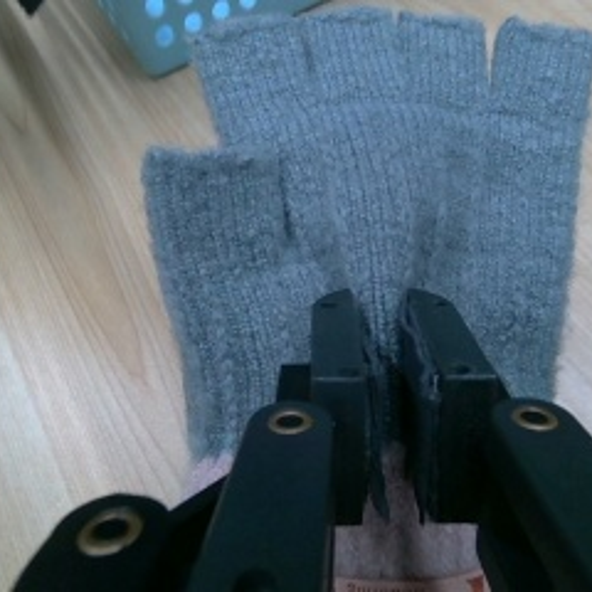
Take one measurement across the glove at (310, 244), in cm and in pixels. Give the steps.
Actual size ≈ 9.0 cm
Edge pixels: (156, 259), (571, 220)
Size in pixels = √((571 − 156)² + (259 − 220)²) = 417 px
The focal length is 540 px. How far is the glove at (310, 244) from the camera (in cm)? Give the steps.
Depth = focal length × actual size / size in pixels = 540 × 9.0 / 417 = 11.7 cm
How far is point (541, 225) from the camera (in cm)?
11.9
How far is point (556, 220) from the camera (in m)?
0.119
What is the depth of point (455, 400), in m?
0.073
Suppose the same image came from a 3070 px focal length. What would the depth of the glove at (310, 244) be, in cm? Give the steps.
Depth = focal length × actual size / size in pixels = 3070 × 9.0 / 417 = 66.3 cm
